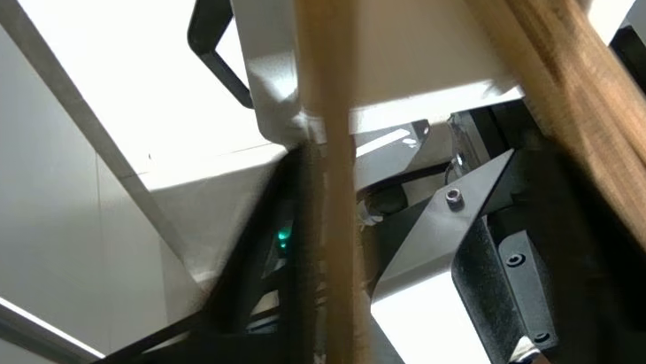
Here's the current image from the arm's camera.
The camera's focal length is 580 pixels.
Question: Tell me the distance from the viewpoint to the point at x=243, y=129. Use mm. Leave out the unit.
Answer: 1138

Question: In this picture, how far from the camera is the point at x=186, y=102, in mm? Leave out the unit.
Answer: 1025

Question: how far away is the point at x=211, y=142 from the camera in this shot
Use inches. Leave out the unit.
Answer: 44.8

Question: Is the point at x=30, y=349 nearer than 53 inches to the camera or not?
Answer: Yes

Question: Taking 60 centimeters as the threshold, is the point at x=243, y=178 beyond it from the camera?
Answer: Yes

